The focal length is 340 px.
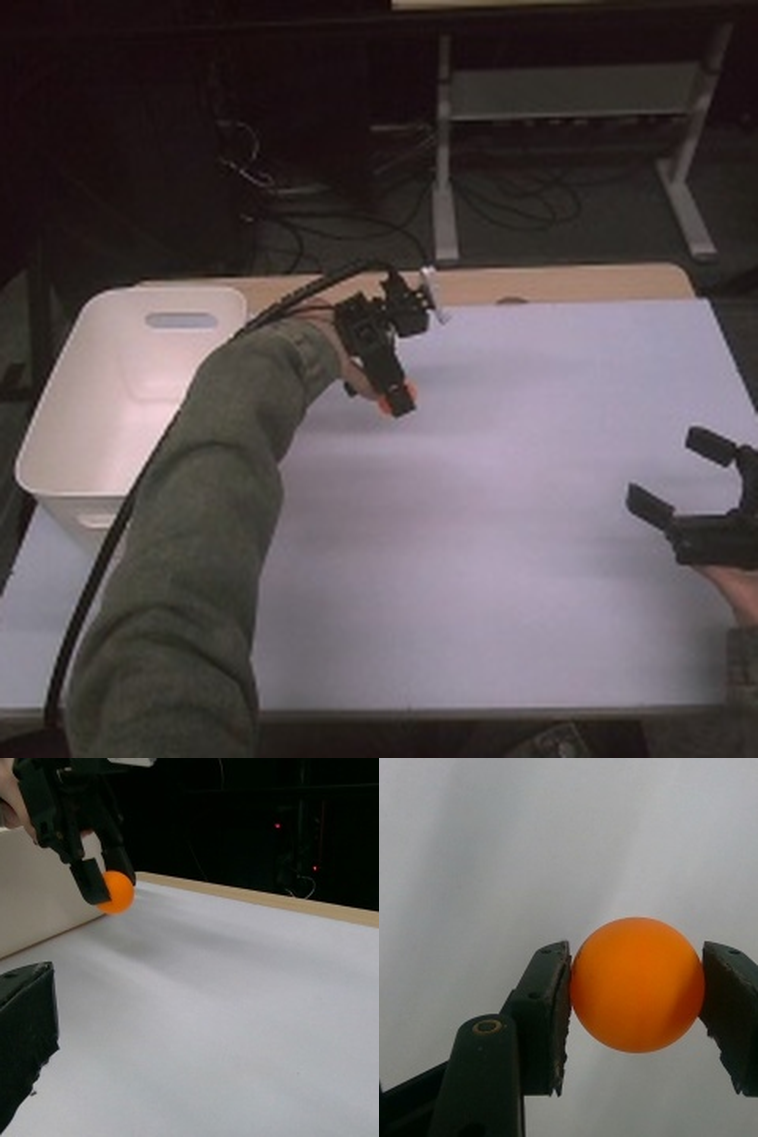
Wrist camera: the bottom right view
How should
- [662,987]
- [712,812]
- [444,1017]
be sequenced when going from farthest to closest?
[444,1017]
[712,812]
[662,987]

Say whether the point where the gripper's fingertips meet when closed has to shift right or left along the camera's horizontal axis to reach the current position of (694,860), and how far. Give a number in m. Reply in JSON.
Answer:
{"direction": "right", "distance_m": 0.050}

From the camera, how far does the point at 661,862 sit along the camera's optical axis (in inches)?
7.62

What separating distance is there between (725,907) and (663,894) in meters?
0.037

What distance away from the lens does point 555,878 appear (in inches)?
7.97

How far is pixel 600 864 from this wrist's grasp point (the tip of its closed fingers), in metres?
0.103

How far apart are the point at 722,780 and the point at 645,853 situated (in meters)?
0.060

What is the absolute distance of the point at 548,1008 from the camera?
0.231 ft

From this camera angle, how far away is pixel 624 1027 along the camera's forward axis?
0.266 feet

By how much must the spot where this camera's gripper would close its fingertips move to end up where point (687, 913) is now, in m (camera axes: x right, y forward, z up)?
(0.047, 0.081, 0.027)

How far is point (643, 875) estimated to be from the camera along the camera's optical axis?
7.69 inches

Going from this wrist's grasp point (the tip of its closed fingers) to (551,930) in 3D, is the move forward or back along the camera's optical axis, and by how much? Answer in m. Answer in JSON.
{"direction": "forward", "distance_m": 0.093}

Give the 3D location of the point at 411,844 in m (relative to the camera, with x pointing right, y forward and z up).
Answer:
(-0.092, 0.213, 0.061)

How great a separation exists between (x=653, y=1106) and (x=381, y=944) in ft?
0.625

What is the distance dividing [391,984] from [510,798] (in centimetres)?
13.3

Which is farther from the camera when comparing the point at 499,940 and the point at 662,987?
the point at 499,940

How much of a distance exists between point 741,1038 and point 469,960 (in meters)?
0.173

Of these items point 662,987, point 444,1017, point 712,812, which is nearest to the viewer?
point 662,987

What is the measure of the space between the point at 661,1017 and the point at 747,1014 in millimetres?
20

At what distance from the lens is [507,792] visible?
0.203 meters

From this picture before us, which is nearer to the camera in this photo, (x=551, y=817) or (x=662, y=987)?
(x=662, y=987)

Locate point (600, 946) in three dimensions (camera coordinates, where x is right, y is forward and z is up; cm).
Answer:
(0.8, 8.5, 0.0)

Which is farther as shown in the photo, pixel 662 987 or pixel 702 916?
pixel 702 916

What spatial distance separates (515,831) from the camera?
20.4 centimetres

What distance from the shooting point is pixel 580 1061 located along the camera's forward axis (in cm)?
20.7

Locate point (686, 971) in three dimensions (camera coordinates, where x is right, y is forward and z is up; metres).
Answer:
(0.029, 0.081, -0.006)

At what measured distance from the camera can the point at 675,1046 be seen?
198 millimetres
